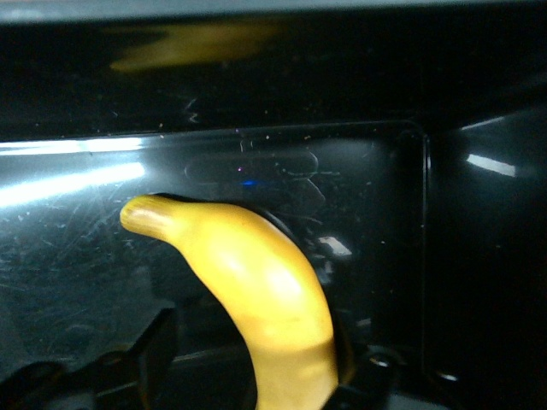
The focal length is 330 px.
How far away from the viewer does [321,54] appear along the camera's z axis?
0.077 metres

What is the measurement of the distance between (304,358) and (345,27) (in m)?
0.106

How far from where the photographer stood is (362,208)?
0.155m

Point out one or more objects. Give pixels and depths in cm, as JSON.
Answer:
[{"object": "glossy tray floor", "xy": [359, 171], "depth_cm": 15.3}]

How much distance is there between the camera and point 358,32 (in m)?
0.067

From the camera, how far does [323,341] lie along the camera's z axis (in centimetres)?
12.2

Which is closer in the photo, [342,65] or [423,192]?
[342,65]

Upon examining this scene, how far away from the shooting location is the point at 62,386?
0.335ft

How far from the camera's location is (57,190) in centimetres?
15.0

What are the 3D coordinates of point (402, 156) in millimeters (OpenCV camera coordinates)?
(58, -24, 153)

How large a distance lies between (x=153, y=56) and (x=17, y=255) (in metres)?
0.136

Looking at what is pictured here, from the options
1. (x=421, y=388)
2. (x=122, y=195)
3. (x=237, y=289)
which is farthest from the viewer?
(x=122, y=195)

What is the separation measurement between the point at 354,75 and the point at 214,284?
8.8 centimetres

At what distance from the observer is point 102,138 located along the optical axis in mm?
147

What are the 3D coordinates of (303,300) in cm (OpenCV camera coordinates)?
(1.0, 3.4, 12.3)

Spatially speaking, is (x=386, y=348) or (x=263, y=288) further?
(x=386, y=348)

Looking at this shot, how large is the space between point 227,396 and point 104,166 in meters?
0.127

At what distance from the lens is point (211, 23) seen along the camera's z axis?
61mm
